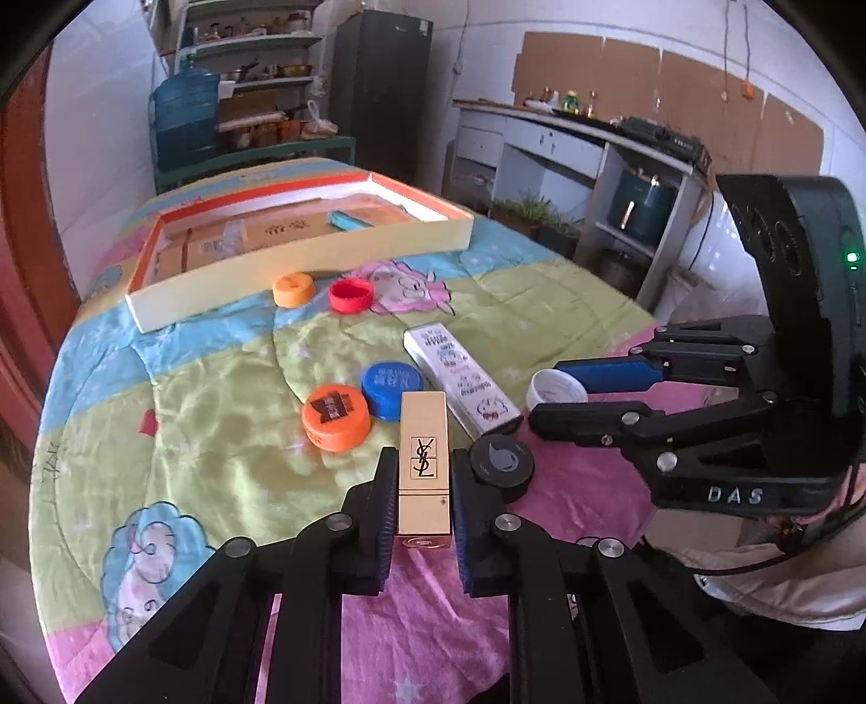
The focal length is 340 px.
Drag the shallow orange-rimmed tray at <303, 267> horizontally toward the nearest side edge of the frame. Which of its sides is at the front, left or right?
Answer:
left
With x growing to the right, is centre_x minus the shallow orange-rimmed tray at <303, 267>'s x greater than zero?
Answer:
yes
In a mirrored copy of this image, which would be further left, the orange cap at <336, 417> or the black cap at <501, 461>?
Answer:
the black cap
